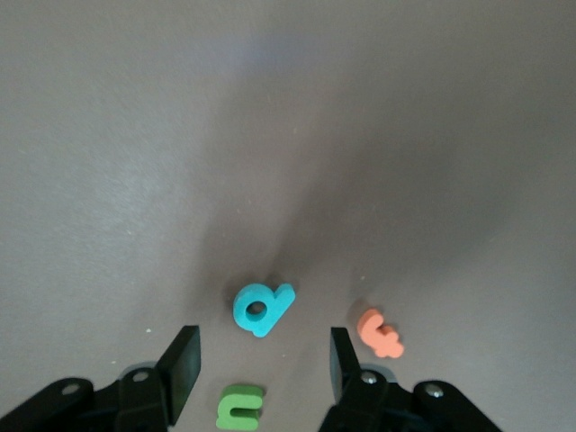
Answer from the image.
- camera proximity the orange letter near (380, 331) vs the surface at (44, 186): the surface at (44, 186)
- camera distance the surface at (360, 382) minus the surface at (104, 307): -7.2 centimeters
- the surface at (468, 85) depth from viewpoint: 18.0 centimeters
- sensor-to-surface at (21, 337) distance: 18.1 centimeters
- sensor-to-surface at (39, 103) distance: 16.1 centimeters
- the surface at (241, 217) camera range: 18.1 centimeters
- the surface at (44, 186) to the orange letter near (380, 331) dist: 19.0 centimeters
